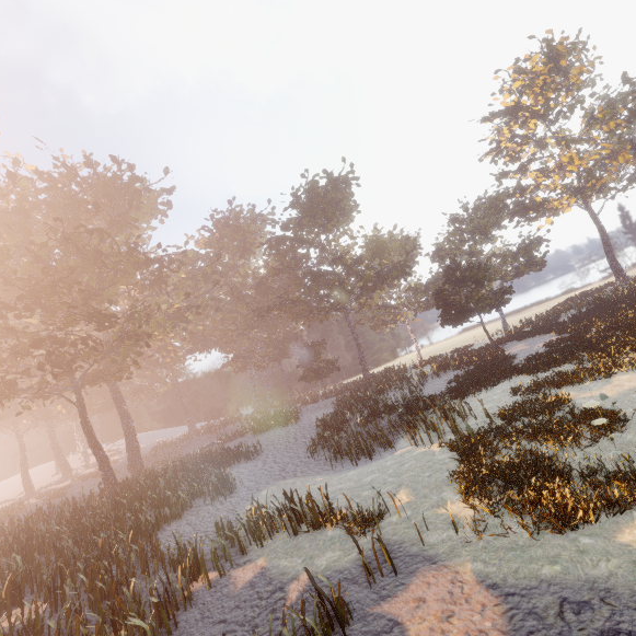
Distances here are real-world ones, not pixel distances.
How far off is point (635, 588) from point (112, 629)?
40.5 feet

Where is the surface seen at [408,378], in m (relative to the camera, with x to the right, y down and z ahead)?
(7.98, 5.33, 30.59)

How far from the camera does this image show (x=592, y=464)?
29.4 feet

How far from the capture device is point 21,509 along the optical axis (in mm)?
36002

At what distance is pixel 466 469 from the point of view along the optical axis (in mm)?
10791

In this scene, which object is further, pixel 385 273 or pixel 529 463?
pixel 385 273

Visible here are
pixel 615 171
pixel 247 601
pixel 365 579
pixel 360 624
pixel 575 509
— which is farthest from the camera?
pixel 615 171

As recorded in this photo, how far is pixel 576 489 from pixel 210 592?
10127 mm

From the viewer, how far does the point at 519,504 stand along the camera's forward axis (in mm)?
8213

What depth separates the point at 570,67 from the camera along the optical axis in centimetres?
4431

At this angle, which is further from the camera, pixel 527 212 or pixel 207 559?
pixel 527 212

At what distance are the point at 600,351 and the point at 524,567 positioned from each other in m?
15.5

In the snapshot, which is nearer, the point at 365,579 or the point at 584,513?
the point at 584,513

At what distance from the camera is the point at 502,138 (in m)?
48.3

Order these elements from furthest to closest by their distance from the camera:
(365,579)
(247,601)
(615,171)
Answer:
1. (615,171)
2. (247,601)
3. (365,579)

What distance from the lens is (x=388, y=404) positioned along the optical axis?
82.3 feet

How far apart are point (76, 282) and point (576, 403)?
29.1 metres

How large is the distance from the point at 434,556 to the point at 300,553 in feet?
13.9

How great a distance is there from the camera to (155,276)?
35.0 metres

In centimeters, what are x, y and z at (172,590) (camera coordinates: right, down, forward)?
(-407, 763, 978)

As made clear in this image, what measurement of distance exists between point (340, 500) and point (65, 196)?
37980 millimetres

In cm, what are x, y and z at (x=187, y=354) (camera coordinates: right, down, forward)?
(-2163, 608, 5845)

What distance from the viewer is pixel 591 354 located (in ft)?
58.1
